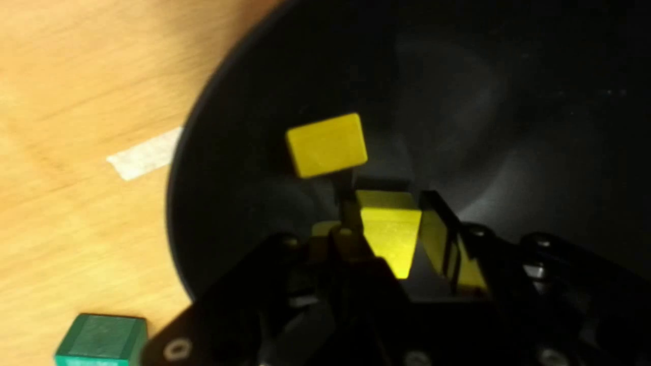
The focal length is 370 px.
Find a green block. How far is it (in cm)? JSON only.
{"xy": [105, 339], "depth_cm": 20.7}
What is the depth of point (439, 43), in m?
0.139
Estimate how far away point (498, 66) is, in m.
0.143
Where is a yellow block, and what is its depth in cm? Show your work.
Pixel: (326, 144)
Edge pixels: (291, 155), (363, 137)
Apparent span = √((363 - 291)² + (155 - 137)²) = 74 px
Real span ≈ 2.7 cm
Distance = focal length × real span / apparent span = 370 × 2.7 / 74 = 13.5 cm
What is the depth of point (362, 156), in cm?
13.8
